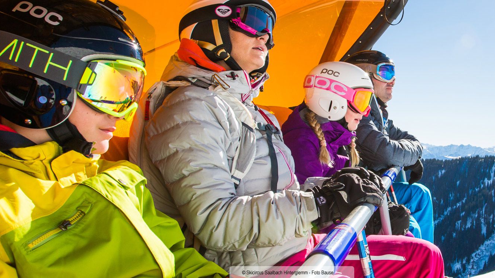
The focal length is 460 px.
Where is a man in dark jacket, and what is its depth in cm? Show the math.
Location: (391, 143)
Edge pixels: (363, 50), (426, 240)
Size in pixels = sqrt((426 - 363)^2 + (240 - 50)^2) = 200 px
Real size: about 96.4 cm
Distance = focal length * real size / size in pixels = 460 * 96.4 / 200 = 221.7 cm
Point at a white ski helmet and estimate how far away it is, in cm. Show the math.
Location: (337, 89)
Edge pixels: (305, 89), (373, 90)
Size in pixels = sqrt((373 - 305)^2 + (90 - 89)^2) = 68 px
Real size: about 29.7 cm
Distance = focal length * real size / size in pixels = 460 * 29.7 / 68 = 200.9 cm
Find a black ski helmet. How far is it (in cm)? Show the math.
Location: (367, 58)
Edge pixels: (342, 60), (390, 58)
Size in pixels = sqrt((390 - 342)^2 + (60 - 58)^2) = 48 px
Real size: about 27.0 cm
Distance = focal length * real size / size in pixels = 460 * 27.0 / 48 = 258.8 cm
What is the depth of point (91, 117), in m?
1.00
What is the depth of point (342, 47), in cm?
294.9
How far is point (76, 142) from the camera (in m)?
0.98
